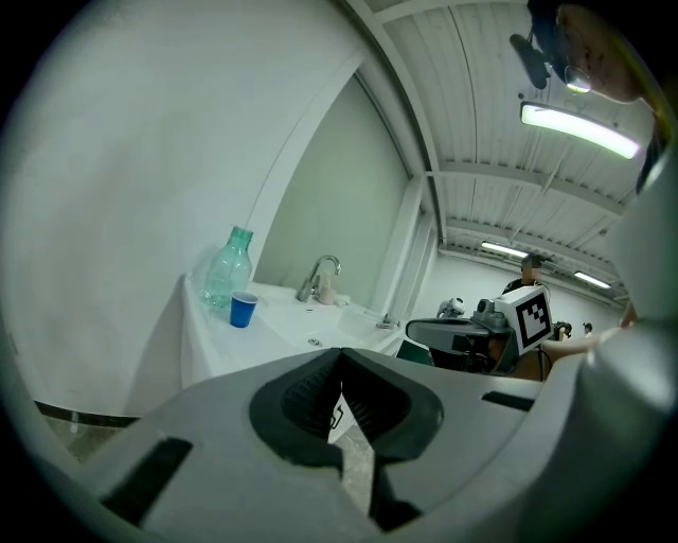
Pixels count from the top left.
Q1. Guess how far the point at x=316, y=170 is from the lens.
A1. Roughly 87.0 cm.

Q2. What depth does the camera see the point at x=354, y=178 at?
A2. Maybe 116.2 cm.

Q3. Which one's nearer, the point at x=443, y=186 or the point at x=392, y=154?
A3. That would be the point at x=392, y=154.

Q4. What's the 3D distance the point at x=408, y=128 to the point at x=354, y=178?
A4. About 103.5 cm apart.

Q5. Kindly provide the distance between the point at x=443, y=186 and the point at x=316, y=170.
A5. ~256.4 cm

